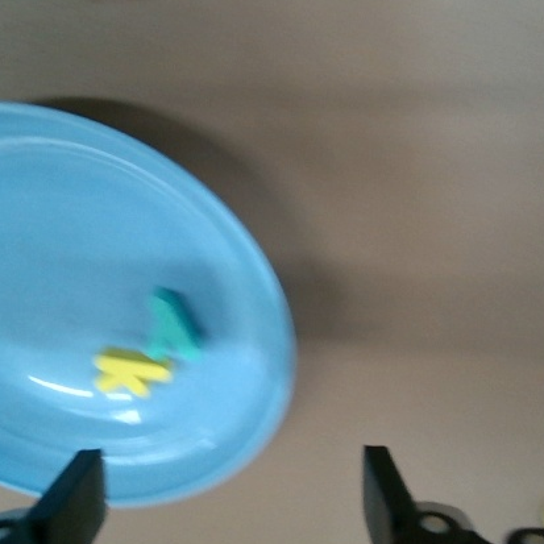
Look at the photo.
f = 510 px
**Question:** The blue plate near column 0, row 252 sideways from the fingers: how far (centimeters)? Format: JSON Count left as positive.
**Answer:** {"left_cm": 10.2}

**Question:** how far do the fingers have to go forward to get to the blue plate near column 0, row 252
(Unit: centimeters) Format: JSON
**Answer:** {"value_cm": 5.4}

